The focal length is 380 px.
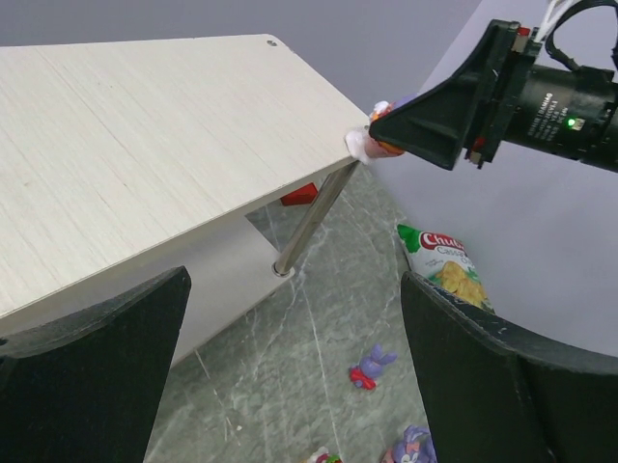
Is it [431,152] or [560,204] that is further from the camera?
[560,204]

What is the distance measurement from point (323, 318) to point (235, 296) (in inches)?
7.20

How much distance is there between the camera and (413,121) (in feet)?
0.964

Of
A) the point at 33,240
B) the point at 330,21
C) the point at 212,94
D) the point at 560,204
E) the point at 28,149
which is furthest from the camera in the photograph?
the point at 560,204

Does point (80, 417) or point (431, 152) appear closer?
point (80, 417)

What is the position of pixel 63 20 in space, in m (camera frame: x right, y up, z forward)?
(-0.280, 0.245, 0.429)

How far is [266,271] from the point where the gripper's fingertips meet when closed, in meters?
0.448

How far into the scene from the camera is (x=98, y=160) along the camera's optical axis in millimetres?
240

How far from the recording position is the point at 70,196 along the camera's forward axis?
0.216 meters

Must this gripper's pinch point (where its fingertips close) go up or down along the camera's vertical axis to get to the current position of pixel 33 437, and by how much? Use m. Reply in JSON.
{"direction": "down", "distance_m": 0.020}

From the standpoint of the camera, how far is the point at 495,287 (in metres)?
0.855

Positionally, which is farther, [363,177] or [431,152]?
[363,177]

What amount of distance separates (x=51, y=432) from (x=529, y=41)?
0.984 feet

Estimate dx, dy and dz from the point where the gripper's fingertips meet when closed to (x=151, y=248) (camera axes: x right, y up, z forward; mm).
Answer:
(-84, 9, 68)

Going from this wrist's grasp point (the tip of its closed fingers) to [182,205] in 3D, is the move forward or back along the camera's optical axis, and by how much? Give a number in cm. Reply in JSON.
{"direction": "forward", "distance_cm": 9.5}

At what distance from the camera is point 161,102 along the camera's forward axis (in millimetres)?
298

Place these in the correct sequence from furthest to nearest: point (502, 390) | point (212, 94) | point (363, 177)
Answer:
point (363, 177), point (212, 94), point (502, 390)

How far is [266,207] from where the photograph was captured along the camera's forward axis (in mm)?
770

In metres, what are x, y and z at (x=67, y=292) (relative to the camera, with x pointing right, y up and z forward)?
(-0.122, -0.030, 0.189)

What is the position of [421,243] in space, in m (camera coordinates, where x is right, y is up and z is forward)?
(0.237, -0.020, 0.789)

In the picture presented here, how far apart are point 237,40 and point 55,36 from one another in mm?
219

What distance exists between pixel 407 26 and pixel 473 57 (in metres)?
0.548

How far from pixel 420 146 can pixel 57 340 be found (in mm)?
280

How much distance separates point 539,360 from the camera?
64 mm

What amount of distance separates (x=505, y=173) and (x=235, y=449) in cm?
71.7

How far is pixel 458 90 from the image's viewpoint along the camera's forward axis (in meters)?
0.270

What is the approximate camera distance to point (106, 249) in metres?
0.205
